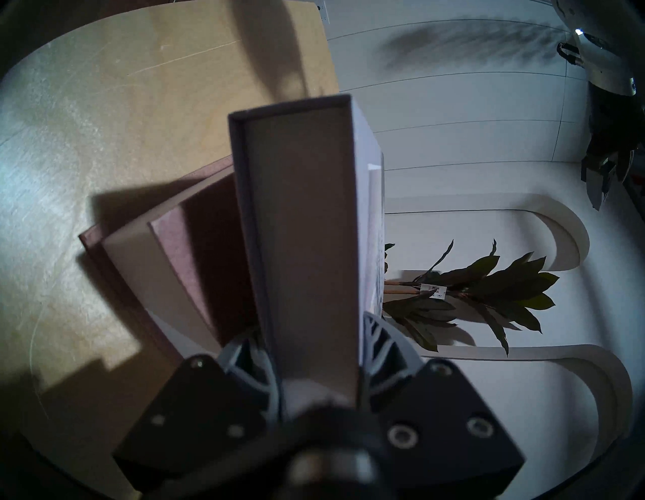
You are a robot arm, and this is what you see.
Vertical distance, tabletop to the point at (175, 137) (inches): 0.0
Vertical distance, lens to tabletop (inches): 3.9
